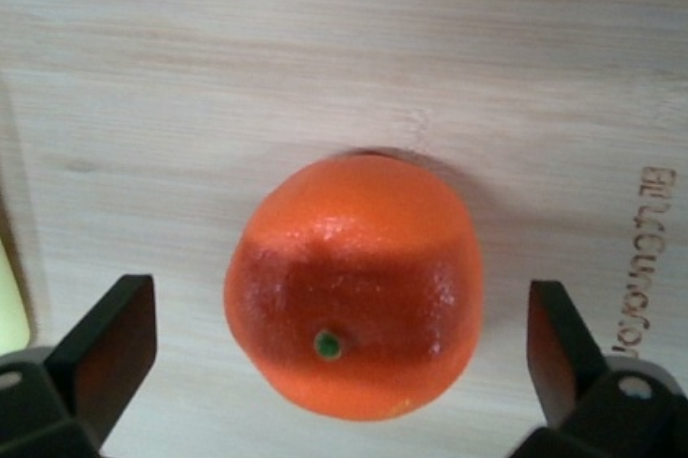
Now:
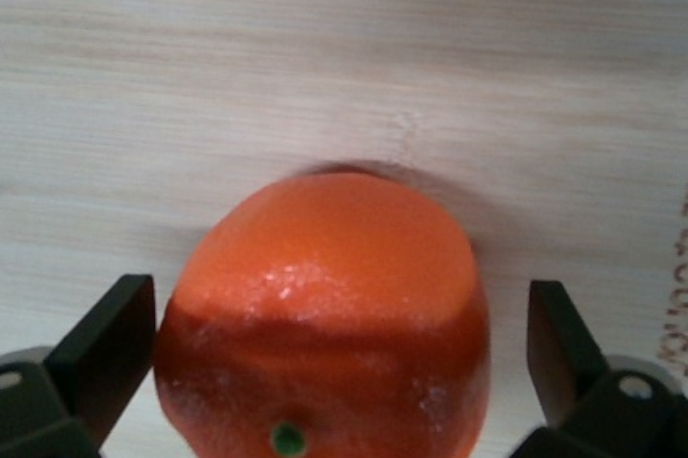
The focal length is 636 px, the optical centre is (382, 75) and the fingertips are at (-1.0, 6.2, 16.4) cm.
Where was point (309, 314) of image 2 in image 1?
[345, 252]
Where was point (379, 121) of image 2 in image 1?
[399, 116]
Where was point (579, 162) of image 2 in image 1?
[556, 151]
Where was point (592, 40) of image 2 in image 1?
[565, 54]
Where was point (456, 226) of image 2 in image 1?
[459, 201]
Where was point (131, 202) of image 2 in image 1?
[199, 179]
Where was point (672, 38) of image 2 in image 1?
[627, 54]
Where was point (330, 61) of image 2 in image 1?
[361, 68]
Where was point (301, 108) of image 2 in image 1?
[337, 105]
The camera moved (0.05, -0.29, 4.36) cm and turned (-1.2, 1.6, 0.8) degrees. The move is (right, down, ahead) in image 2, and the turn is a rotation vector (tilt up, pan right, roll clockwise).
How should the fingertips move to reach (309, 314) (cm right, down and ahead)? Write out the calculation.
Same point in image 1: (345, 252)
Lens distortion: small
Without the rotation = (345, 252) rotated by (1.2, -1.6, -0.8) degrees = (330, 239)
Shift in y = 239 - 314 = -75 px
Pixels from centre = 239 - 75 = 164 px
Depth = (focal length * move down - pixels from centre * move ahead) / shift = (636 * (-0.29) - 164 * 4.36) / (-75) = (-184.44 - 715.04) / (-75) = -899.48 / (-75) = 12.0 cm
Right of the camera = (x - centre x) * depth / focal length = (309 - 382) * 12.0 / 636 = -1.4 cm
Down from the camera = (y - centre y) * depth / focal length = (314 - 75) * 12.0 / 636 = 4.5 cm
Offset = (right, down, depth) - fingertips = (-1.4, 4.5, 12.0) - (-1.0, 6.2, 16.4) = (-0.4, -1.7, -4.4) cm
Between the fingers? no
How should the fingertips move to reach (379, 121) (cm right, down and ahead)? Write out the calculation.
Same point in image 1: (399, 116)
Lens distortion: small
Without the rotation = (399, 116) rotated by (1.2, -1.6, -0.8) degrees = (382, 103)
Shift in y = 103 - 121 = -18 px
Pixels from centre = 103 - 75 = 28 px
Depth = (focal length * move down - pixels from centre * move ahead) / shift = (636 * (-0.29) - 28 * 4.36) / (-18) = (-184.44 - 122.08) / (-18) = -306.52 / (-18) = 17.0 cm
Right of the camera = (x - centre x) * depth / focal length = (379 - 382) * 17.0 / 636 = -0.1 cm
Down from the camera = (y - centre y) * depth / focal length = (121 - 75) * 17.0 / 636 = 1.2 cm
Offset = (right, down, depth) - fingertips = (-0.1, 1.2, 17.0) - (-1.0, 6.2, 16.4) = (0.9, -5.0, 0.6) cm
Between the fingers? no
